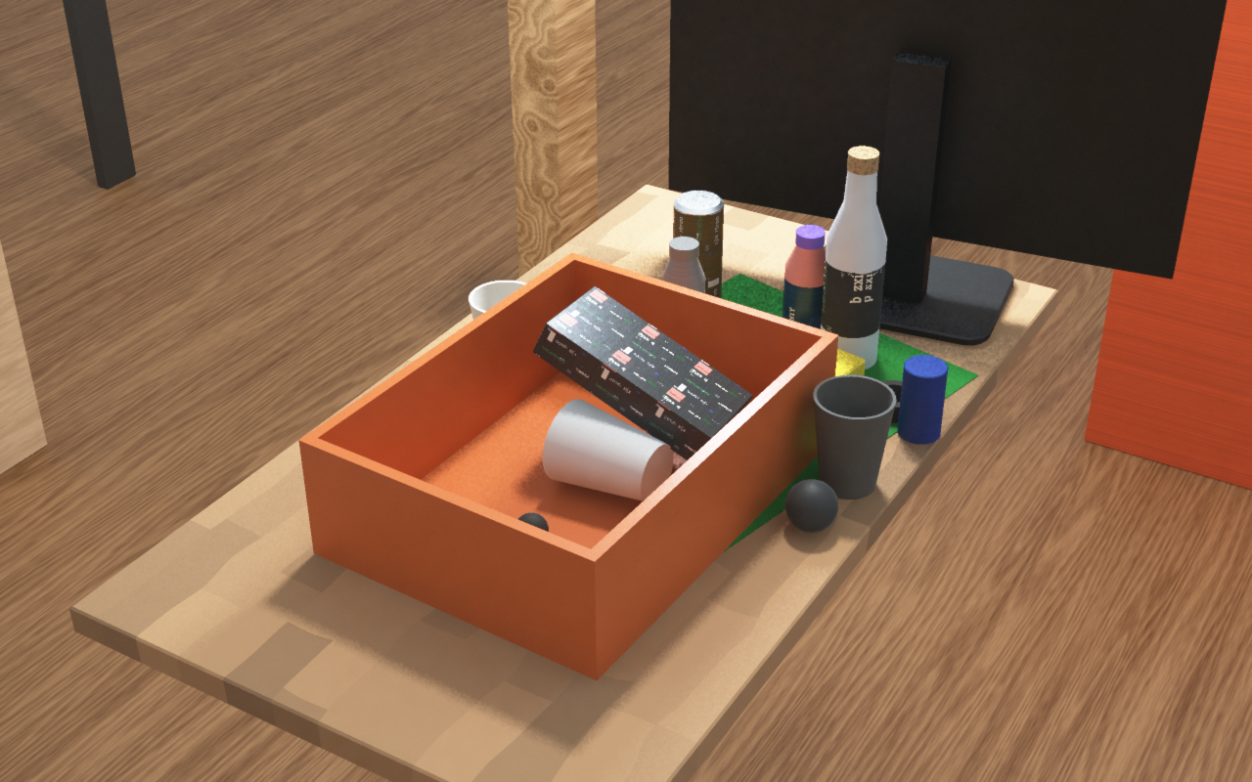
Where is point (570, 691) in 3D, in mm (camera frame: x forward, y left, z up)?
(1323, 44, -237)

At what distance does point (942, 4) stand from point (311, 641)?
874 millimetres

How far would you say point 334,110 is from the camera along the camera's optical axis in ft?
15.02

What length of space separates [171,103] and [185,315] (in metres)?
1.21

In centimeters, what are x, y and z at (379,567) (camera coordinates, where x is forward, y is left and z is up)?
(142.6, 21.0, -15.0)

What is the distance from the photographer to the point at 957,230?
1.79 m

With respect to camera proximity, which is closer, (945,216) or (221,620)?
(221,620)

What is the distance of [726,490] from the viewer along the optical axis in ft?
4.71

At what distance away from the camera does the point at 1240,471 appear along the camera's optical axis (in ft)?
10.07

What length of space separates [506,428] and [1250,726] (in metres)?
1.50

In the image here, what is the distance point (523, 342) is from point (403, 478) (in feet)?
1.03

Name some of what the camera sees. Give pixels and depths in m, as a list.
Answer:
- cup [852,438]: 1.488 m
- bottle [856,261]: 1.653 m

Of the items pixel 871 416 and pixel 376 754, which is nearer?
pixel 376 754

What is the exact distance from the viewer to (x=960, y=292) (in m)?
1.84

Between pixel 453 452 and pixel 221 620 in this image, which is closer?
pixel 221 620

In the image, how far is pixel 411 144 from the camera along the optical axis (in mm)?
4391

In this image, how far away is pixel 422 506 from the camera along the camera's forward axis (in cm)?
135.5

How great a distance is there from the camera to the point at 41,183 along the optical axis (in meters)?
4.20
